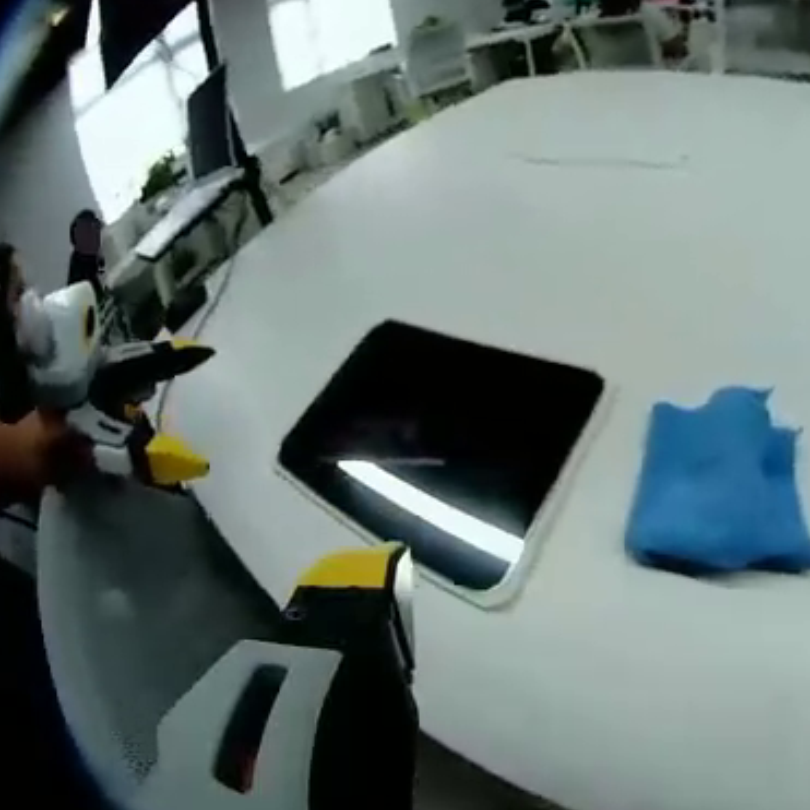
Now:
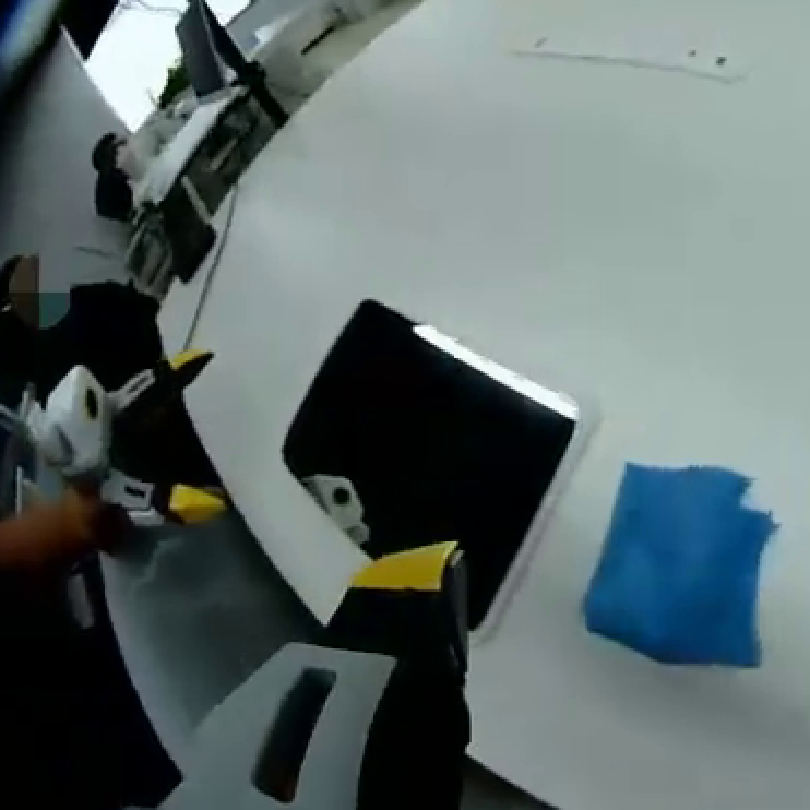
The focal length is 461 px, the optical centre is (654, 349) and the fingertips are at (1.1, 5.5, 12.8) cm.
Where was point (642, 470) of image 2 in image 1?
[671, 407]
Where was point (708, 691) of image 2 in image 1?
[767, 603]
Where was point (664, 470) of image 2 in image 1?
[690, 409]
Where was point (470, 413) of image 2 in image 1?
[496, 390]
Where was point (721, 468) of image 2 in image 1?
[739, 387]
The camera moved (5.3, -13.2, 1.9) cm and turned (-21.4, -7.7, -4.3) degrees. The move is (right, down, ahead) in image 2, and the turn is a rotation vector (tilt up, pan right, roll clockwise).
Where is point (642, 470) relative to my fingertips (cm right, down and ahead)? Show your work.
Same point in image 1: (671, 407)
Lens distortion: small
Corrected for the turn = (671, 407) rotated by (21.4, 7.7, 4.3) degrees = (738, 235)
Parallax in y = 235 - 470 = -235 px
Pixels from centre = 235 - 349 = -114 px
Depth = (focal length * move down - pixels from centre * move ahead) / parallax = (461 * (-13.2) - (-114) * 1.9) / (-235) = (-6085.2 - (-216.6)) / (-235) = -5868.6 / (-235) = 25.0 cm
Right of the camera = (x - centre x) * depth / focal length = (642 - 654) * 25.0 / 461 = -0.7 cm
Down from the camera = (y - centre y) * depth / focal length = (470 - 349) * 25.0 / 461 = 6.6 cm
From the fingertips = (right, down, depth) - fingertips = (-0.7, 6.6, 25.0) - (1.1, 5.5, 12.8) = (-1.8, 1.1, 12.2) cm
Would the fingertips close on that exact spot? no
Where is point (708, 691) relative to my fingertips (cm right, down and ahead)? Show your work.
Same point in image 1: (767, 603)
Lens distortion: too large to triangulate
Depth: about 19.7 cm
Right of the camera: about 2.9 cm
Down from the camera: about 18.3 cm
From the fingertips = (right, down, depth) - fingertips = (2.9, 18.3, 19.7) - (1.1, 5.5, 12.8) = (1.8, 12.8, 6.9) cm
Would the fingertips close on that exact spot? no
